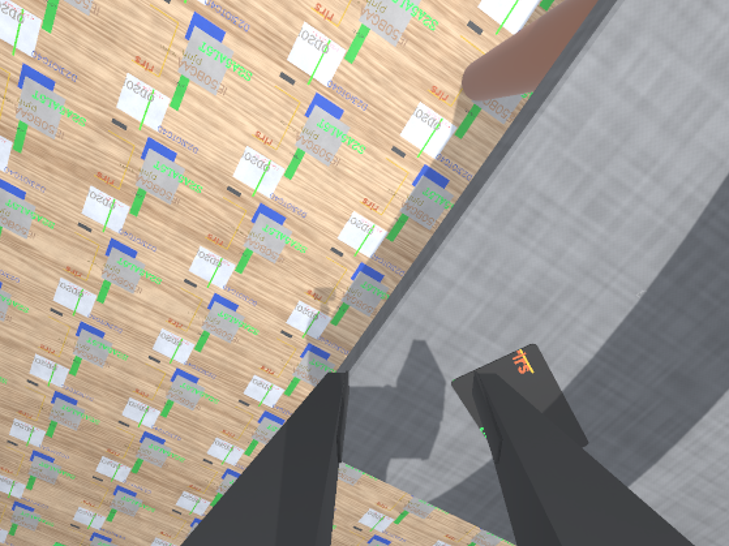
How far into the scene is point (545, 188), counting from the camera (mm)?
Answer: The depth is 183 millimetres.
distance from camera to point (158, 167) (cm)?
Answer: Close to 104.1 centimetres.
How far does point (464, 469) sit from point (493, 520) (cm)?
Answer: That's roughly 5.3 centimetres.
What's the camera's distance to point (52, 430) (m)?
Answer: Maybe 1.416 metres.
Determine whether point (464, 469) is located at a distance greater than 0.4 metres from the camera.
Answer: No.
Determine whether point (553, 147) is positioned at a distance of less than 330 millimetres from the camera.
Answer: Yes.
